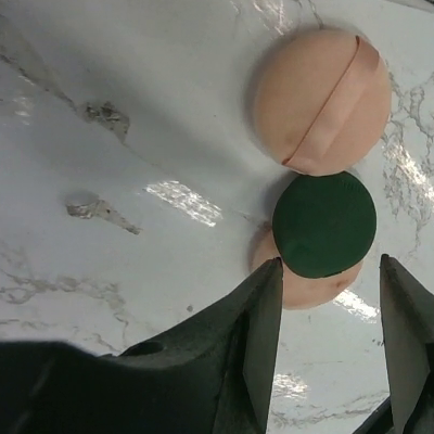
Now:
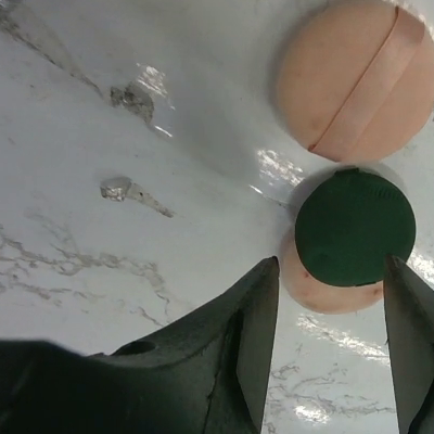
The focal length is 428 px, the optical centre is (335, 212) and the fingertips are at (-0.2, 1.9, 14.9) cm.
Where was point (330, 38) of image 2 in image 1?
[303, 62]
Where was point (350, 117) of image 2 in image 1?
[320, 133]
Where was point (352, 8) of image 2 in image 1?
[321, 36]
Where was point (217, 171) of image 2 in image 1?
[188, 186]
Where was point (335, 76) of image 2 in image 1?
[308, 96]
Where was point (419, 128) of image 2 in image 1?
[375, 142]
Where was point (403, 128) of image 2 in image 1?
[362, 142]
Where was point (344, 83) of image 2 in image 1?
[315, 101]
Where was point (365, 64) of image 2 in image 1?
[332, 85]
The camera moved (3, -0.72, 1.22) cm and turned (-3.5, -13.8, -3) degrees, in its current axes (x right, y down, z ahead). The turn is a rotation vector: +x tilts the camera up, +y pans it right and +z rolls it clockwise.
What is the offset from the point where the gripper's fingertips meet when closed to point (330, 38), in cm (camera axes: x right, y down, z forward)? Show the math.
In image 1: (303, 62)
Lens distortion: small
Without the rotation = (303, 62) rotated by (3.5, 13.8, 3) degrees = (416, 31)
Shift in x = 416 - 330 = 86 px
Pixels from centre = 416 - 335 = 81 px
Depth = (focal length * move right - pixels from centre * move ahead) / shift = (428 * 3 - 81 * 1.22) / 86 = (1284 - 98.82) / 86 = 1185.18 / 86 = 13.8 cm
Right of the camera = (x - centre x) * depth / focal length = (330 - 335) * 13.8 / 428 = -0.2 cm
Down from the camera = (y - centre y) * depth / focal length = (38 - 212) * 13.8 / 428 = -5.6 cm
Offset = (right, down, depth) - fingertips = (-0.2, -5.6, 13.8) - (-0.2, 1.9, 14.9) = (0.0, -7.5, -1.1) cm
If I closed now, would that point be between the fingertips? no
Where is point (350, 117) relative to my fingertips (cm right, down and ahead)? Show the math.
In image 1: (320, 133)
Lens distortion: small
Without the rotation = (320, 133) rotated by (3.5, 13.8, 3) degrees = (430, 105)
Shift in x = 430 - 350 = 80 px
Pixels from centre = 430 - 335 = 95 px
Depth = (focal length * move right - pixels from centre * move ahead) / shift = (428 * 3 - 95 * 1.22) / 80 = (1284 - 115.9) / 80 = 1168.1 / 80 = 14.6 cm
Right of the camera = (x - centre x) * depth / focal length = (350 - 335) * 14.6 / 428 = 0.5 cm
Down from the camera = (y - centre y) * depth / focal length = (117 - 212) * 14.6 / 428 = -3.2 cm
Offset = (right, down, depth) - fingertips = (0.5, -3.2, 14.6) - (-0.2, 1.9, 14.9) = (0.7, -5.1, -0.3) cm
If I closed now, would that point be between the fingertips? no
